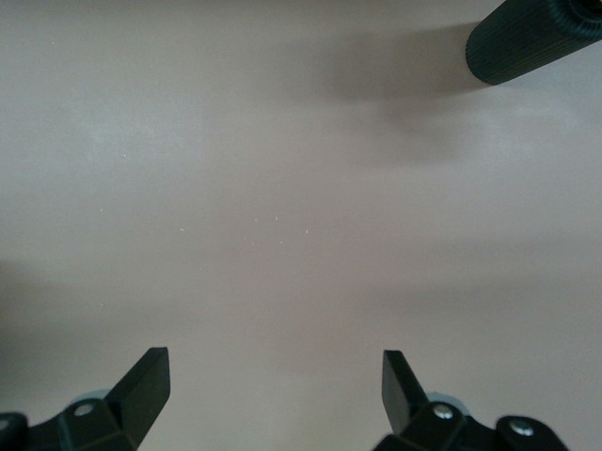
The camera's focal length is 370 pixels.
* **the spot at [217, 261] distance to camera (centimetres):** 58.8
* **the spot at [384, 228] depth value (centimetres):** 58.0
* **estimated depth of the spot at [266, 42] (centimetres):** 53.6
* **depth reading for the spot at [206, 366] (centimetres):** 61.7
